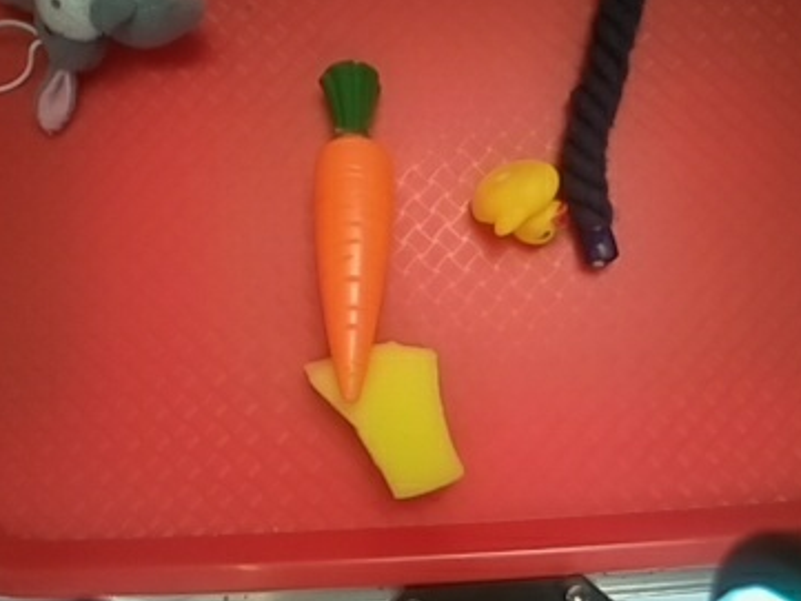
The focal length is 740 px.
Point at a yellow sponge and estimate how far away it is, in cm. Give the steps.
Location: (393, 415)
Opposite edges: (369, 358), (411, 498)
Size in the image = sqrt((411 - 369)^2 + (498 - 358)^2) = 146 px
Actual size: about 4.9 cm
Depth = focal length * actual size / size in the image = 740 * 4.9 / 146 = 24.8 cm
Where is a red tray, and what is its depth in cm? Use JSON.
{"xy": [429, 553], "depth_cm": 25.5}
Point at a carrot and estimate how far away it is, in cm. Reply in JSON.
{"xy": [356, 225], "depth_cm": 24.9}
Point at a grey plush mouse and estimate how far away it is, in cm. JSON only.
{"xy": [103, 3], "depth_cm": 24.7}
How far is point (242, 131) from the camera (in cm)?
27.9
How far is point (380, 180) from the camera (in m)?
0.26
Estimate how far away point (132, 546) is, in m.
0.26
